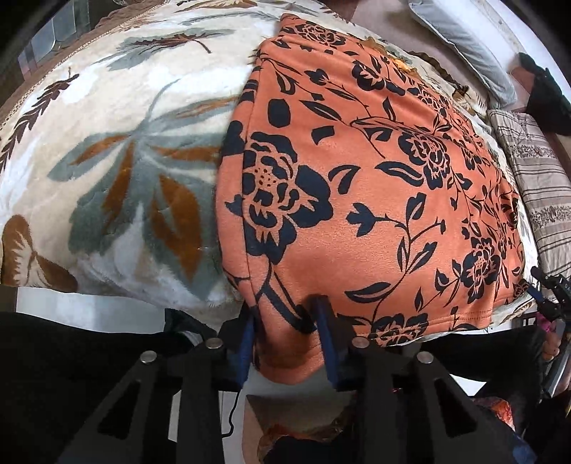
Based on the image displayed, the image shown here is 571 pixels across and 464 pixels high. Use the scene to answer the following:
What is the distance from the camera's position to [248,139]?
106 millimetres

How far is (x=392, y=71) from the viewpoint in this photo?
19.9cm

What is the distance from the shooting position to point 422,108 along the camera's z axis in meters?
0.17

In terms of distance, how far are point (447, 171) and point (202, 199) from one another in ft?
0.68

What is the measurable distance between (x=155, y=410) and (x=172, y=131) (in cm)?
13.5

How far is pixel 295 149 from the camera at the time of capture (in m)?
0.11

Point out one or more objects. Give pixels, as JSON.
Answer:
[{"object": "light floor", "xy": [233, 443]}, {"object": "folded striped quilt", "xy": [535, 186]}, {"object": "thin black cable", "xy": [233, 409]}]

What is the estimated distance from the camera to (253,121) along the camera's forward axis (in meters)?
0.11

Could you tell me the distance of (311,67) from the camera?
0.492 feet

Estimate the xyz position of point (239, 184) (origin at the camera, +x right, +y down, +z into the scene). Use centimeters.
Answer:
(-2.2, -2.9, 10.1)

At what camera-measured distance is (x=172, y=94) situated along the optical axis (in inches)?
4.43

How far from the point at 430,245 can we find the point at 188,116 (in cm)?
18.9

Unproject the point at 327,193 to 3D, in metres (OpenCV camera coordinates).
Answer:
(0.024, -0.029, 0.118)

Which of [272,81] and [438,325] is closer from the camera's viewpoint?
[272,81]

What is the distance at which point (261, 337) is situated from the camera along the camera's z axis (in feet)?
0.33

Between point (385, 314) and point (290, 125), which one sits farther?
point (385, 314)

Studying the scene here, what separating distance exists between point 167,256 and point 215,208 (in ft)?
0.12

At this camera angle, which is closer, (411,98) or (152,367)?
(152,367)
